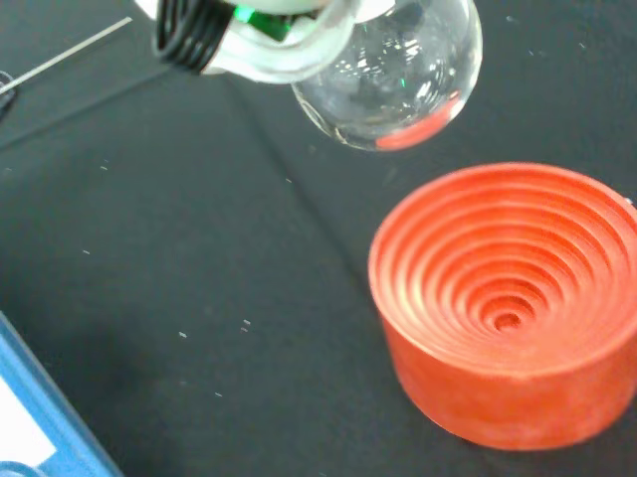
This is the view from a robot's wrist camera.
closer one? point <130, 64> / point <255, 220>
point <255, 220>

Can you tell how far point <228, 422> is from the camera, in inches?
9.8

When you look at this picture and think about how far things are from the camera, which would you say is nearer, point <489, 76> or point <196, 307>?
point <196, 307>

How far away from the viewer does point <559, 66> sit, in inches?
13.9

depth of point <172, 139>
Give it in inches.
15.5

